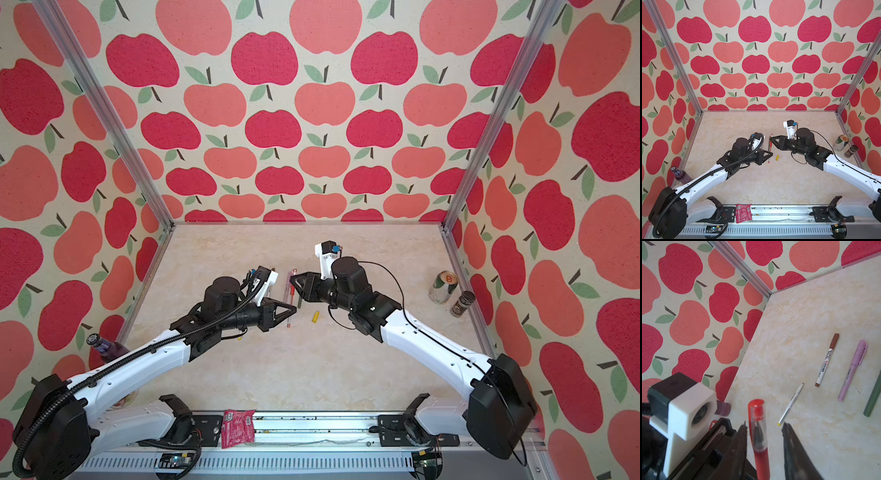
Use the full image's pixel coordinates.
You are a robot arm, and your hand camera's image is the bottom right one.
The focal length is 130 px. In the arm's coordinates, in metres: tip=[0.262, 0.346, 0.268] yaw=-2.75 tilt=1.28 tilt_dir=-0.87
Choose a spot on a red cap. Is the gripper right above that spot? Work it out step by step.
Red cap: pixel (756, 408)
Spot straight below the gripper: (762, 431)
Gap right in the image ≈ 0.011 m, ignoring height (the point only appears left of the landing spot because of the viewpoint)
Gap up in the image ≈ 0.008 m
Image right, in the arm's axes = (cos(yaw), sin(yaw)) = (cos(-2.75), sin(-2.75)) = (-0.924, -0.382)
Image up, in the arm's axes = (-sin(yaw), cos(yaw)) = (0.382, -0.924)
Move = gap right * image right + gap up * image up = 0.011 * (-0.924, -0.382) + 0.008 * (0.382, -0.924) = (-0.007, -0.012) m
Goal = tip + move = (0.262, 0.346) + (-0.007, -0.012) = (0.255, 0.334) m
Distance to move = sqrt((-0.007)^2 + (-0.012)^2) = 0.014 m
Lined up (within 0.02 m)? 0.014 < 0.02, so yes
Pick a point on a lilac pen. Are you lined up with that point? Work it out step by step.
Lilac pen: pixel (851, 371)
Spot straight below the gripper: (762, 431)
Gap right in the image ≈ 0.037 m
Gap up in the image ≈ 0.136 m
Image right, in the arm's axes = (cos(yaw), sin(yaw)) = (cos(-2.75), sin(-2.75)) = (-0.924, -0.382)
Image up, in the arm's axes = (-sin(yaw), cos(yaw)) = (0.382, -0.924)
Move = gap right * image right + gap up * image up = 0.037 * (-0.924, -0.382) + 0.136 * (0.382, -0.924) = (0.018, -0.140) m
Goal = tip + move = (0.262, 0.346) + (0.018, -0.140) = (0.280, 0.206) m
Distance to move = sqrt(0.018^2 + (-0.140)^2) = 0.141 m
Lined up (within 0.02 m)? 0.141 >= 0.02, so no
